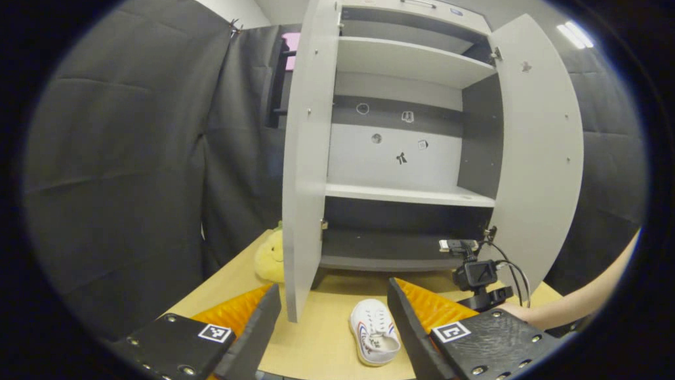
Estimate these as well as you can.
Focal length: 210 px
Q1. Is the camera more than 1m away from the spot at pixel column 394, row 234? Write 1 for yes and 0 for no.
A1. 0

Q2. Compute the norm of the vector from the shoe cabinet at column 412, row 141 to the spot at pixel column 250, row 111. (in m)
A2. About 0.759m

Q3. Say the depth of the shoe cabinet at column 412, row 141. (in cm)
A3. About 70.9cm

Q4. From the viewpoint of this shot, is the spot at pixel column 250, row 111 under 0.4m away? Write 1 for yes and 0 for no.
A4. 0

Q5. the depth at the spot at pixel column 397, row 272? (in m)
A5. About 0.610m

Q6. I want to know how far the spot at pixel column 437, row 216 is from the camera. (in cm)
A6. About 71.2cm

